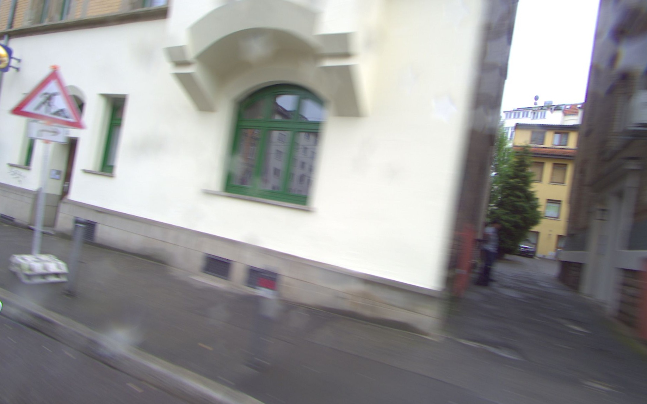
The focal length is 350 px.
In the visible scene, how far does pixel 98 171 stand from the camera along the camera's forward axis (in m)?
8.24

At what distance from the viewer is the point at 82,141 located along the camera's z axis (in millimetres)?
8253

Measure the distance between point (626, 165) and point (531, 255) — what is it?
19.3 metres

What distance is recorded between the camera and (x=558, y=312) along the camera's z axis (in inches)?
270

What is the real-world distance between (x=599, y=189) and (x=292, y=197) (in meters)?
8.90

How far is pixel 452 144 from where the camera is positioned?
4534 millimetres

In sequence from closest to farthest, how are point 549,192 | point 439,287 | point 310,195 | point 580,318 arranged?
point 439,287
point 310,195
point 580,318
point 549,192

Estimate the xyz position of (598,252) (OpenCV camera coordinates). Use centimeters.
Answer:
(765, 135, 952)

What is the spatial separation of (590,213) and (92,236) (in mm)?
13422

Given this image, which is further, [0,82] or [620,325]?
[0,82]

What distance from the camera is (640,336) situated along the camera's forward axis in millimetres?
5690

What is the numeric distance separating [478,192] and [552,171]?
84.4 ft

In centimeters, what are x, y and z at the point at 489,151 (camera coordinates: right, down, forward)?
(535, -157, 1117)

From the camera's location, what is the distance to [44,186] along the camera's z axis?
899 centimetres

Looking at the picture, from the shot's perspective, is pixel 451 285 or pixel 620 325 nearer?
pixel 451 285

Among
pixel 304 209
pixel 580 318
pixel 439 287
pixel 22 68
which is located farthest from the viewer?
pixel 22 68

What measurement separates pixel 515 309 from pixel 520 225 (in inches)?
559

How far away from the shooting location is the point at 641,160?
7037mm

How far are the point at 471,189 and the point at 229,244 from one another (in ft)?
16.1

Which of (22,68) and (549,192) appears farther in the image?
(549,192)

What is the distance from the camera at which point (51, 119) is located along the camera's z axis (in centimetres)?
490

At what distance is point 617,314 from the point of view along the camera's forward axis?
6.92 metres

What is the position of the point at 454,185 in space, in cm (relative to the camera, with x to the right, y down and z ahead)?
(170, -21, 451)
